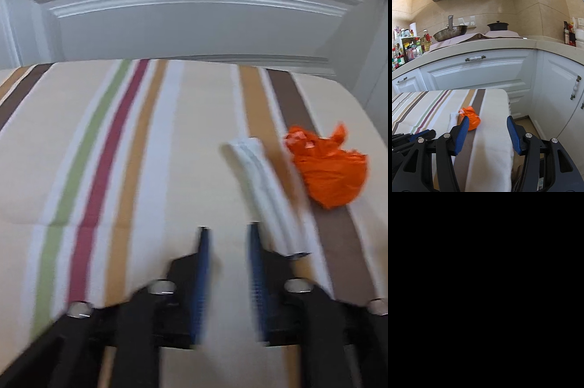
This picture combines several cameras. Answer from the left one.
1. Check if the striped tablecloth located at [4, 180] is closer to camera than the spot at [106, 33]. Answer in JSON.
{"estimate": true}
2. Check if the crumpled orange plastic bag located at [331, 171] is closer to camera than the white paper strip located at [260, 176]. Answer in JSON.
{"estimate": true}
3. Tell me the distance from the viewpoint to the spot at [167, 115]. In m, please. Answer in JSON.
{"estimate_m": 0.211}
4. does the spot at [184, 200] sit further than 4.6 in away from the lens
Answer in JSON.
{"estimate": true}
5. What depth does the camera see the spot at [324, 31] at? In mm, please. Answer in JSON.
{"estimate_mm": 464}
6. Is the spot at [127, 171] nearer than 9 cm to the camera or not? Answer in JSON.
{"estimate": false}
